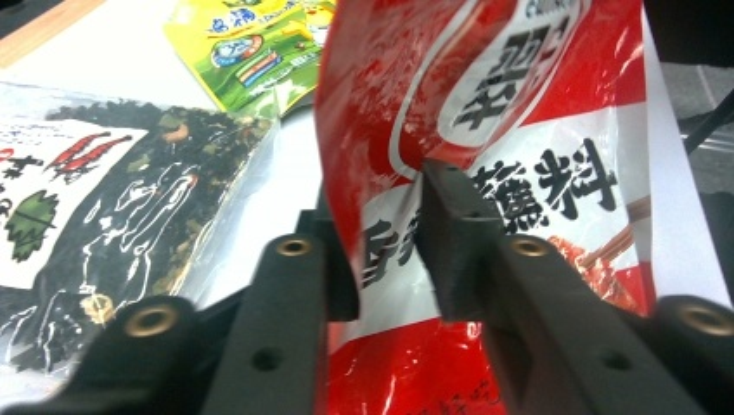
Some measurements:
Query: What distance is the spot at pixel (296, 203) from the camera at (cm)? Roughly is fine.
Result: 21
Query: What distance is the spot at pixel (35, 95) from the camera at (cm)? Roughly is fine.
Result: 25
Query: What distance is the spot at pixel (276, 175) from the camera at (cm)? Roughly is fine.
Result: 23
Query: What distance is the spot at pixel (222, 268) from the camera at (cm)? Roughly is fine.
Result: 19
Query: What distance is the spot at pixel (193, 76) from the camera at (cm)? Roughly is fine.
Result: 29
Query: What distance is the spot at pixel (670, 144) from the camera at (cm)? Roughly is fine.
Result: 24
